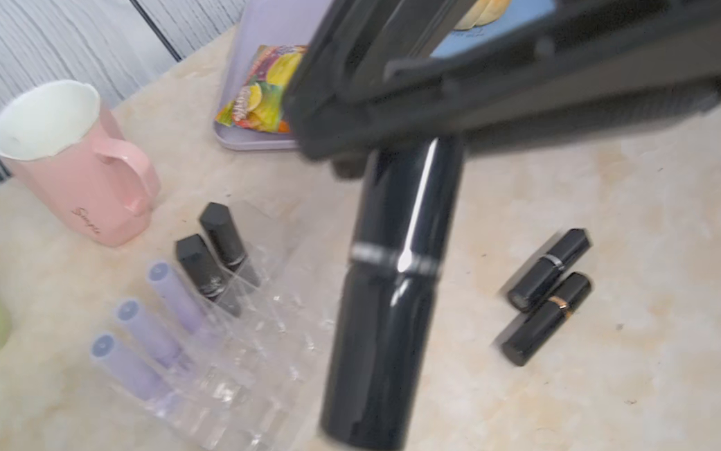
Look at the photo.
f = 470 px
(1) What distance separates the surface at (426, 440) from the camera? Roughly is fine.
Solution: About 0.29 m.
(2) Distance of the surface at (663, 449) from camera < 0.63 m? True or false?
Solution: true
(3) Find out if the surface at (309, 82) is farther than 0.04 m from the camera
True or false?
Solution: true
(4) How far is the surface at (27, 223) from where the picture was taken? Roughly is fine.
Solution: The camera is 0.41 m from the surface at (27, 223).
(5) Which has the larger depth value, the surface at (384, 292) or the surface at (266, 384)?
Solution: I think the surface at (266, 384).
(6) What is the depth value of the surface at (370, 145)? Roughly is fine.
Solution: 0.09 m, roughly.
